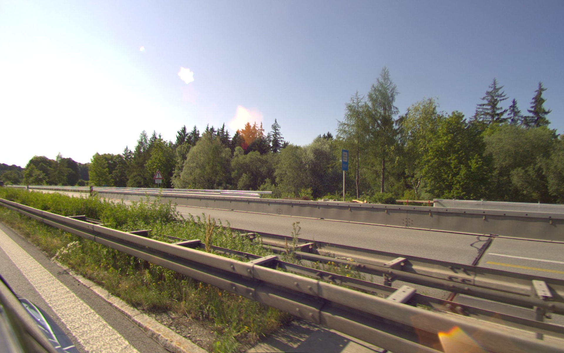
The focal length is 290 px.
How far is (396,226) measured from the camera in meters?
10.5

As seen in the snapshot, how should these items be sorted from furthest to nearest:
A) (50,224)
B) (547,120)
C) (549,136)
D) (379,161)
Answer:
(547,120), (549,136), (379,161), (50,224)

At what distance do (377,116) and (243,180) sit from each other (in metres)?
30.4

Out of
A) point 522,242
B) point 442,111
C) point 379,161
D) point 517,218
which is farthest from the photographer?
point 379,161

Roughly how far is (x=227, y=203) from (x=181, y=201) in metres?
4.96

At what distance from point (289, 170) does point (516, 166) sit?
24682 millimetres

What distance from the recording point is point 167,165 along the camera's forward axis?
141 ft

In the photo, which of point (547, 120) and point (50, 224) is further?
point (547, 120)

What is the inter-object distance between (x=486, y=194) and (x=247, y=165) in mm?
39439

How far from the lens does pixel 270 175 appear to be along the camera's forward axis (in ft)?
164

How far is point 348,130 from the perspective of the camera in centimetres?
2114

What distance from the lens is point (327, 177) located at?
4096 centimetres

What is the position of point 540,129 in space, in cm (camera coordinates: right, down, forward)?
(2331, -395, 2604)

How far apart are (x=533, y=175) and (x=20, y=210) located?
109 feet

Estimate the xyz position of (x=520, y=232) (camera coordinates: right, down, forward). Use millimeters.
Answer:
(6834, 1551, 8259)

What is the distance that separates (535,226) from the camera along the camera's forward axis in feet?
26.5

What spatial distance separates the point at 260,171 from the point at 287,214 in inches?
1575

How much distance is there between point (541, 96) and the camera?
152ft

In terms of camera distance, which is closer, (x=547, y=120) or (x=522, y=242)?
(x=522, y=242)

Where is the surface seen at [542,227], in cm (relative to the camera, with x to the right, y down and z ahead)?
(719, 136, 796)

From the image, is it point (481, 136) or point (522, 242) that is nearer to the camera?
point (522, 242)

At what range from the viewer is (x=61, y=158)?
78433 mm

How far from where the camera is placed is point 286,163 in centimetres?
4086
